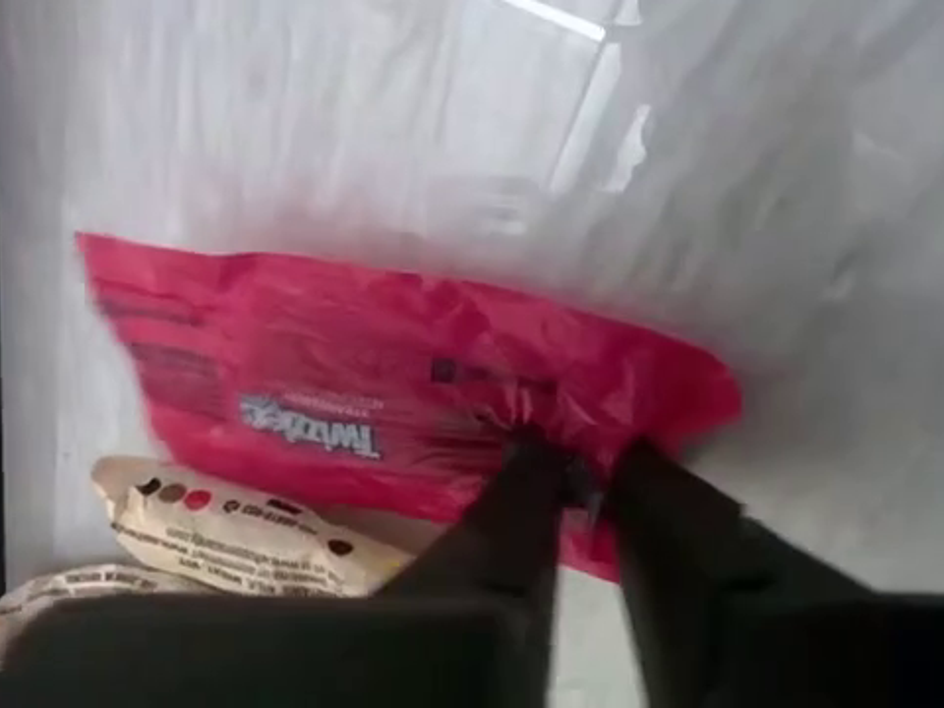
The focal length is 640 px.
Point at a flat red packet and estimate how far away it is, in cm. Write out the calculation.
Location: (349, 394)
Edge pixels: (130, 356), (692, 438)
Span in the image = sqrt((692 - 130)^2 + (438 - 356)^2) = 568 px
Physical span ≈ 8.6 cm
Distance = focal length * physical span / span in the image = 640 * 8.6 / 568 = 9.7 cm
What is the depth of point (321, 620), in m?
0.035
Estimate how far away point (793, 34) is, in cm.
6.7
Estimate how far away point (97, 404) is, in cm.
11.4
